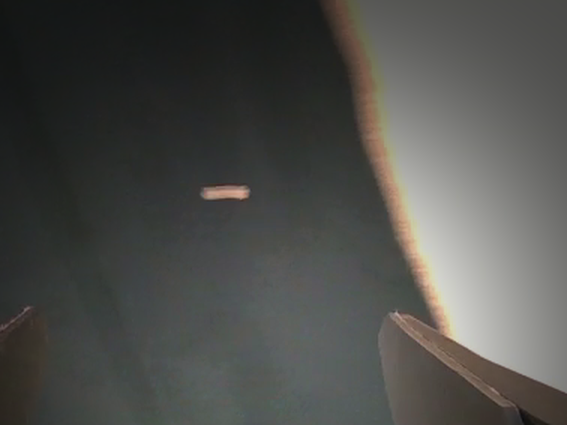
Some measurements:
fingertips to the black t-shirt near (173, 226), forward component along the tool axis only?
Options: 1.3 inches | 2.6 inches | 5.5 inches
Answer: 5.5 inches
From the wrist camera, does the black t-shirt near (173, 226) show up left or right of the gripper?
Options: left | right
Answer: left
